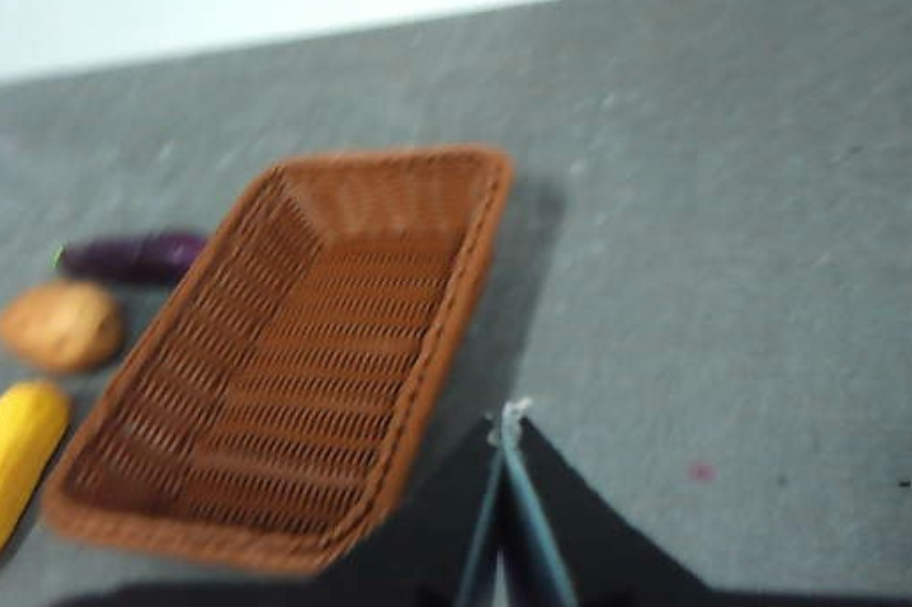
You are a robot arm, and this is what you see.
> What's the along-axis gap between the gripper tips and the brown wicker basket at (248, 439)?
I'd say 10.8 in.
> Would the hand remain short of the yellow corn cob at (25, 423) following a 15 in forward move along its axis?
no
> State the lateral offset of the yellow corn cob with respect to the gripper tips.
About 11.2 in left.
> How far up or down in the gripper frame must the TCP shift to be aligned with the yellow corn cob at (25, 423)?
It's 7.0 in down in the gripper's frame.
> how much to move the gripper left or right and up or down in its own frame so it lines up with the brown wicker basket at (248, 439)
Shift 5.9 in left and 7.0 in down.
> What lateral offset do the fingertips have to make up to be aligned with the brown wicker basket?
Something like 5.9 in left.
